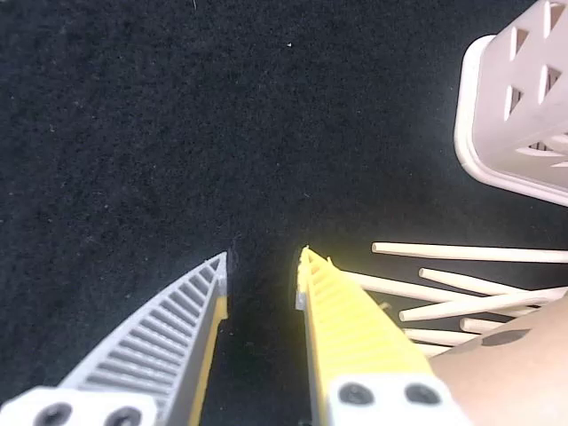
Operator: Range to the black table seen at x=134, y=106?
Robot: 152 millimeters
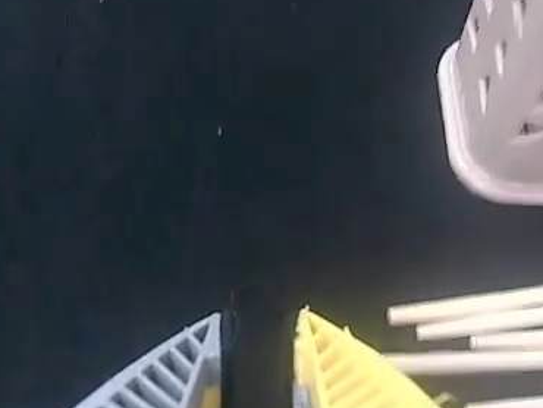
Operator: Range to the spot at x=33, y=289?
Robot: 194 millimeters
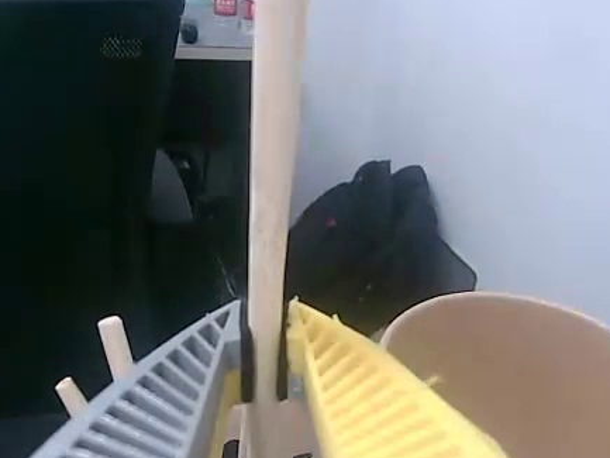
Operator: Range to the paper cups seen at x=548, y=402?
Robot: 197 millimeters
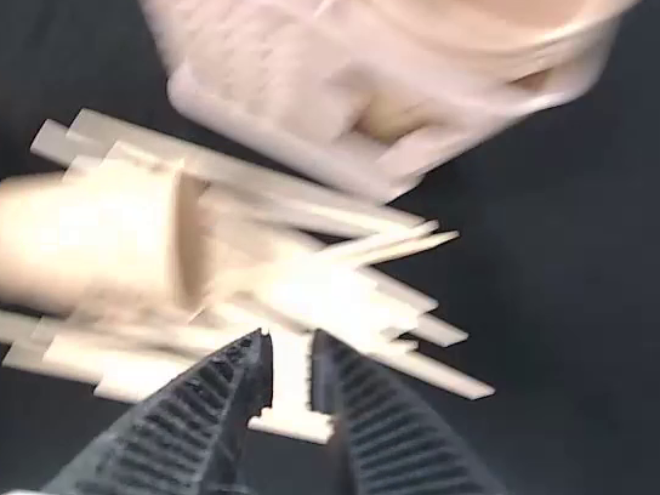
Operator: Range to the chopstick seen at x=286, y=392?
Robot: 291 millimeters
